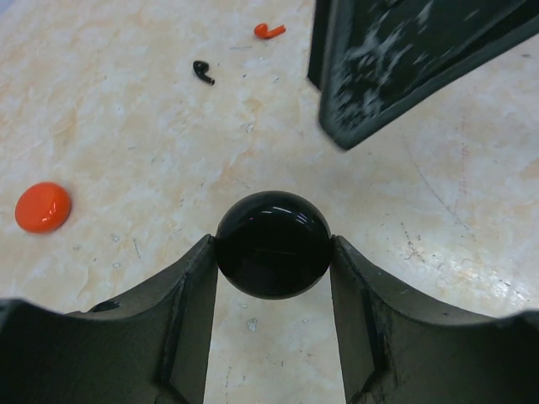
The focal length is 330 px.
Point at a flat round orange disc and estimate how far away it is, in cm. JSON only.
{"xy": [43, 207], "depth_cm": 29.4}
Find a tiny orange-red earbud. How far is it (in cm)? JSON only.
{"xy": [268, 34], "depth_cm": 33.6}
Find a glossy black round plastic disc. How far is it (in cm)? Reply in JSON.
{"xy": [272, 231], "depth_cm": 12.6}
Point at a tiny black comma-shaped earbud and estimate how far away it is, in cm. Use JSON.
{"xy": [202, 71], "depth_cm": 33.6}
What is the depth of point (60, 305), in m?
0.28
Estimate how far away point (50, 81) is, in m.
0.39
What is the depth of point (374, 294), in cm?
9.2
